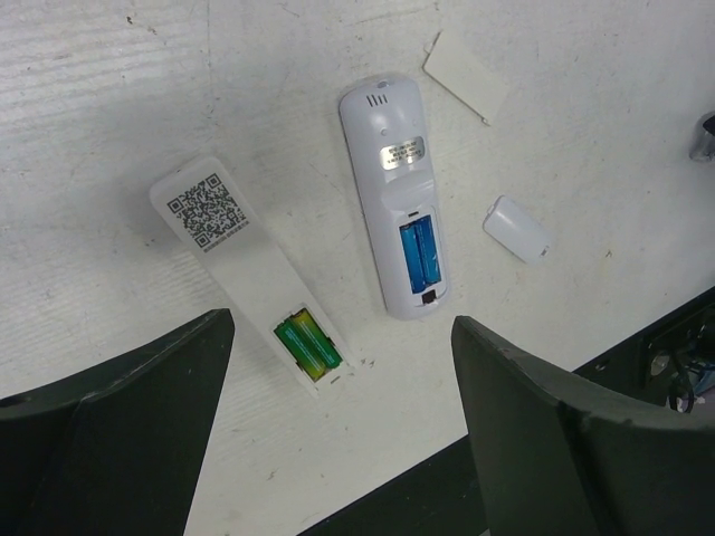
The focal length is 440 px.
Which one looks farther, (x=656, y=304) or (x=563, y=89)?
(x=656, y=304)

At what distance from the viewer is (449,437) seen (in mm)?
359

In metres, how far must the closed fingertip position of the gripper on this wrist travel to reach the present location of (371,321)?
0.138

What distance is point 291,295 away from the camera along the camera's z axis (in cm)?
23.1

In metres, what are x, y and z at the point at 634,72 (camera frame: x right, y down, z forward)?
(0.202, -0.146, 0.314)

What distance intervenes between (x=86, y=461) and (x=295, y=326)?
0.169m

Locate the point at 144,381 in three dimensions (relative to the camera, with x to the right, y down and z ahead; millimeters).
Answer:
(-44, 22, 90)

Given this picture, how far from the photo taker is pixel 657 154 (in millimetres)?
356

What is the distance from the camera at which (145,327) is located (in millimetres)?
224

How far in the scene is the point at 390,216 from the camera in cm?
24.4

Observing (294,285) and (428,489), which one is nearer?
(294,285)

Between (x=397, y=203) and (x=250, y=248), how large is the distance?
0.083 m

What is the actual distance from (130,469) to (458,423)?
0.314 meters

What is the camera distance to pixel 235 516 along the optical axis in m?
0.290

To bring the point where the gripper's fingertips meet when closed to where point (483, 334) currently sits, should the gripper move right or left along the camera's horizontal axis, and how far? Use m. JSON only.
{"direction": "right", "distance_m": 0.040}

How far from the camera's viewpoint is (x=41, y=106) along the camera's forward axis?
17.7 cm

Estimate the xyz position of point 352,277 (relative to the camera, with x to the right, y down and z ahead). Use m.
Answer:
(-0.002, 0.003, 0.268)

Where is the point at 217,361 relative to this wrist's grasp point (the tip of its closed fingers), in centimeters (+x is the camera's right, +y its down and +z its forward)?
(-3.7, 1.0, -1.5)

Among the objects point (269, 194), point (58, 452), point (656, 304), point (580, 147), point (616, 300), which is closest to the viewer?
point (58, 452)

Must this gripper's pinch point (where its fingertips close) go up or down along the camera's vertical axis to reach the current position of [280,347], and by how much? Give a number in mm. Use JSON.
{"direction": "down", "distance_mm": 23}

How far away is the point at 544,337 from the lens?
1.215ft

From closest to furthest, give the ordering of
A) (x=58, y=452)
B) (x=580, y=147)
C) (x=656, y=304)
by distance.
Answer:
(x=58, y=452), (x=580, y=147), (x=656, y=304)

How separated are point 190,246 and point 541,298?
0.895 feet

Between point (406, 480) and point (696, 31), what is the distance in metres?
0.412

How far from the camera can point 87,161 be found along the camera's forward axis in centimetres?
19.0

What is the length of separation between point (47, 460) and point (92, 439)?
1.0 centimetres

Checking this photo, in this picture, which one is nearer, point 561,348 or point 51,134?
point 51,134
